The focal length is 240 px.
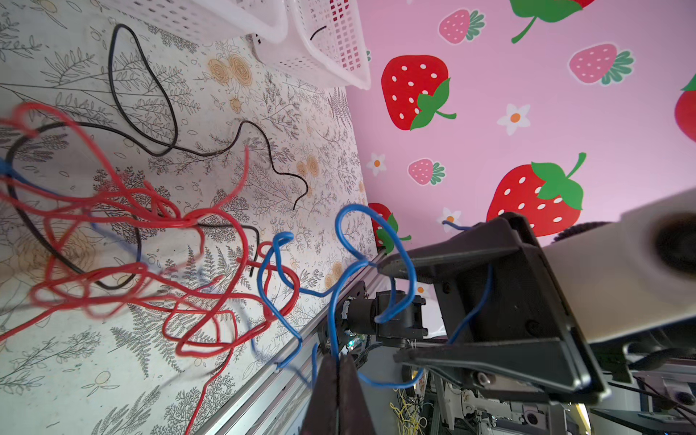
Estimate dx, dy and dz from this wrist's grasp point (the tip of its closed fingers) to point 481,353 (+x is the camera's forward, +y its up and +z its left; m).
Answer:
(0.022, -0.005, -0.069)

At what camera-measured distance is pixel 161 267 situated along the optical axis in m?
0.227

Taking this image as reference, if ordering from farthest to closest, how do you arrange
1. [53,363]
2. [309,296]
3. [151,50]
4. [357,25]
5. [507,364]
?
1. [357,25]
2. [309,296]
3. [151,50]
4. [53,363]
5. [507,364]

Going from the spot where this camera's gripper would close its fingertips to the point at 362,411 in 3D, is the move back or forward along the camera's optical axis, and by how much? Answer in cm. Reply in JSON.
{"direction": "back", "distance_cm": 2.9}

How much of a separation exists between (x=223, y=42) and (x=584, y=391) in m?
0.456

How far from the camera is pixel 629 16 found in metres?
0.448

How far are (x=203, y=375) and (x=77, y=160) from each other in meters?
0.209

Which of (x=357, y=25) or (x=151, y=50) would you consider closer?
(x=151, y=50)

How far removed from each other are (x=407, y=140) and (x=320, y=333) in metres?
0.518

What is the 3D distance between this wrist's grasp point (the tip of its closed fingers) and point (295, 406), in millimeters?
320

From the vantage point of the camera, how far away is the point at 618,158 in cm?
48.7

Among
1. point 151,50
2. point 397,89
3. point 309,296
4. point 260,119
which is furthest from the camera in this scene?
point 397,89

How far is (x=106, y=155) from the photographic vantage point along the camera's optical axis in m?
0.202

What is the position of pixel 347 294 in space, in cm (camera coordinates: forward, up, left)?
(51.1, -13.1, -1.9)

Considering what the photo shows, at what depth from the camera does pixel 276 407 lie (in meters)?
0.320

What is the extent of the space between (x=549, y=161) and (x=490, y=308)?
1.867ft

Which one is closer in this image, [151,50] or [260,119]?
[151,50]

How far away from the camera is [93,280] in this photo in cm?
18.6

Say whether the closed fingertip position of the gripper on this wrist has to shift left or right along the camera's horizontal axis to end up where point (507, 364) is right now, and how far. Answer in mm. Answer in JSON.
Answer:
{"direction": "right", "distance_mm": 80}

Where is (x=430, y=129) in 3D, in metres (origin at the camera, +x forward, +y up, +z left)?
(0.637, 0.243, -0.243)

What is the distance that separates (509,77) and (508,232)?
1.920 feet

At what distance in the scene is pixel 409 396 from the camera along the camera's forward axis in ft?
2.415

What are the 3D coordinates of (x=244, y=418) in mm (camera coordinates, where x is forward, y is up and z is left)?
(279, -204, 107)

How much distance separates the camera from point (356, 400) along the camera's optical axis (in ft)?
0.228

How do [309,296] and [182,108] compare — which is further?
[309,296]

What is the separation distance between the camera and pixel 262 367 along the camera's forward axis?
31.5 centimetres

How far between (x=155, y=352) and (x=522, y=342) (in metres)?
0.273
